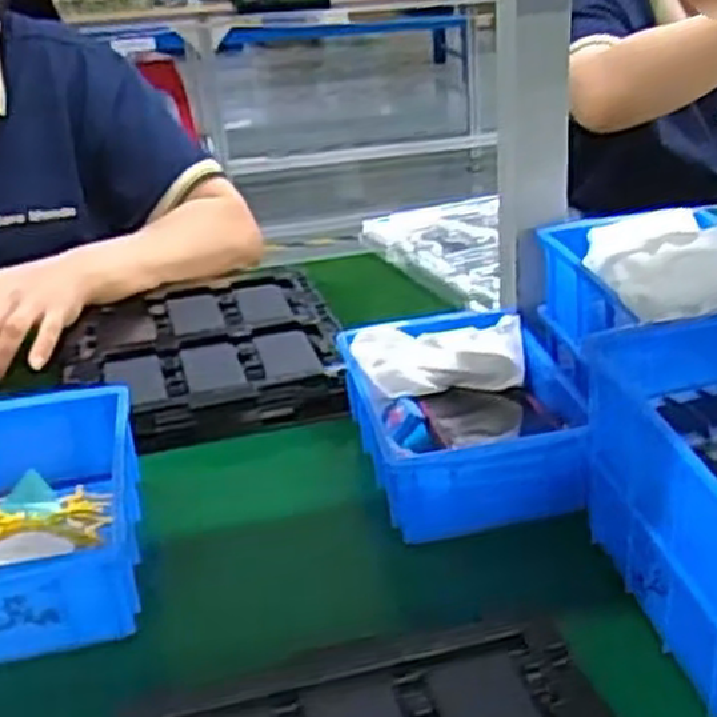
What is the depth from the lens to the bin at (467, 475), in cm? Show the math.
Opposite edges: (361, 442), (580, 397)
Physical span parallel to the image plane ~ 15.3 cm
Span in the image = sqrt((580 - 361)**2 + (442 - 397)**2) = 224 px
Focal length ~ 1050 px
Depth = focal length * physical span / span in the image = 1050 * 15.3 / 224 = 71.7 cm
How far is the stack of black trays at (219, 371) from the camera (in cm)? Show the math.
Opposite edges: (60, 381), (339, 326)
Physical span parallel to the image plane ~ 24.0 cm
Span in the image = sqrt((339 - 60)**2 + (381 - 326)**2) = 284 px
Depth = focal length * physical span / span in the image = 1050 * 24.0 / 284 = 88.7 cm
